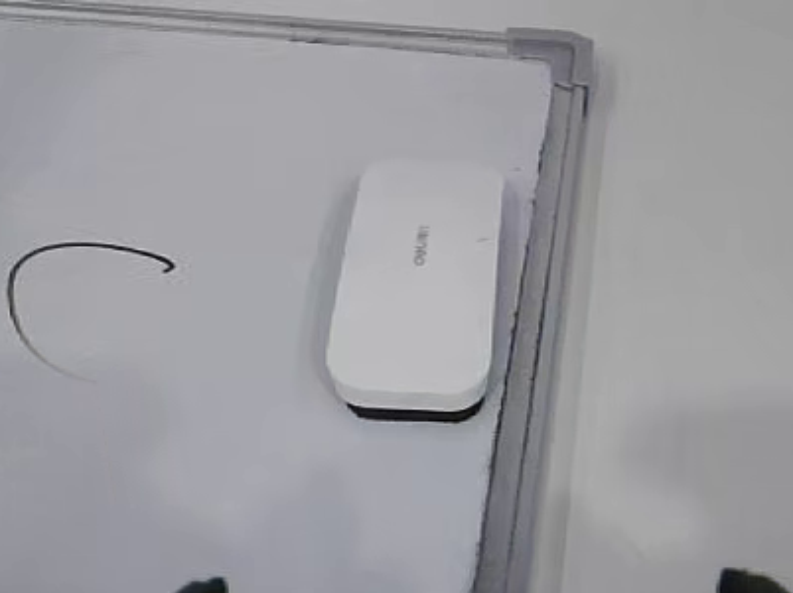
<question>How wide do my fingers need to spread to hold the white eraser? [millimeters]</question>
<answer>Around 61 mm.</answer>
<question>Estimate the distance between the camera and the white eraser. [millimeters]</question>
<answer>Around 374 mm.</answer>
